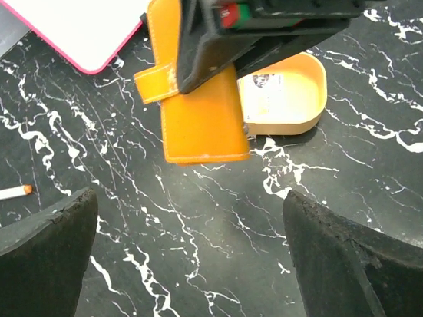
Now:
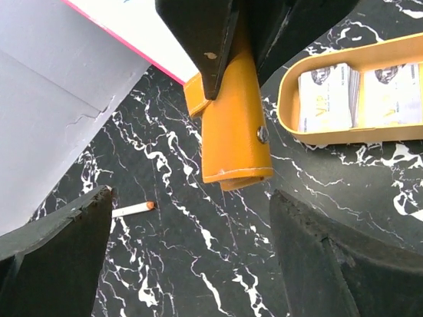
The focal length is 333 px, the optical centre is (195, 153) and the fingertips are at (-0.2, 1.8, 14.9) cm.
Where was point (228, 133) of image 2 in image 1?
[209, 125]
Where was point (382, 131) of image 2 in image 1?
[259, 126]
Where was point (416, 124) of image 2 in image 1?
[282, 122]
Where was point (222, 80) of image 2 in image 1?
[204, 83]
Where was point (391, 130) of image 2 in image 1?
[264, 125]
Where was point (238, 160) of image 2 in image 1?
[225, 147]
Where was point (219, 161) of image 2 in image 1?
[201, 147]
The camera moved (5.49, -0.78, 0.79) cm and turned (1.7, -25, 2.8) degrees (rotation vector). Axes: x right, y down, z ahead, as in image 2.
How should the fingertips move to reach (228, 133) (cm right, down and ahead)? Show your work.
Same point in image 1: (209, 125)
Lens distortion: small
Corrected for the turn = (209, 125) rotated by (-1.7, 25, -2.8) degrees = (366, 128)
Disparity in x = 366 - 228 = 138 px
Pixels from centre = 366 - 195 = 171 px
Depth = (focal length · move right - pixels from centre · move ahead) / disparity = (333 · 5.49 - 171 · 0.79) / 138 = (1828.17 - 135.09) / 138 = 1693.08 / 138 = 12.3 cm
Right of the camera = (x - centre x) · depth / focal length = (228 - 195) · 12.3 / 333 = 1.2 cm
Down from the camera = (y - centre y) · depth / focal length = (133 - 153) · 12.3 / 333 = -0.7 cm
Offset = (right, down, depth) - fingertips = (1.2, -0.7, 12.3) - (-0.2, 1.8, 14.9) = (1.4, -2.5, -2.6) cm
Would the fingertips close on that exact spot? no
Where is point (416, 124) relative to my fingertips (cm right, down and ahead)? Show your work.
Same point in image 1: (282, 122)
Lens distortion: small
Corrected for the turn = (282, 122) rotated by (-1.7, 25, -2.8) degrees = (468, 116)
Disparity in x = 468 - 416 = 52 px
Pixels from centre = 468 - 195 = 273 px
Depth = (focal length · move right - pixels from centre · move ahead) / disparity = (333 · 5.49 - 273 · 0.79) / 52 = (1828.17 - 215.67) / 52 = 1612.5 / 52 = 31.0 cm
Right of the camera ≈ 20.9 cm
Down from the camera ≈ -2.7 cm
Offset = (right, down, depth) - fingertips = (20.9, -2.7, 31.0) - (-0.2, 1.8, 14.9) = (21.1, -4.5, 16.1) cm
Would the fingertips close on that exact spot? no
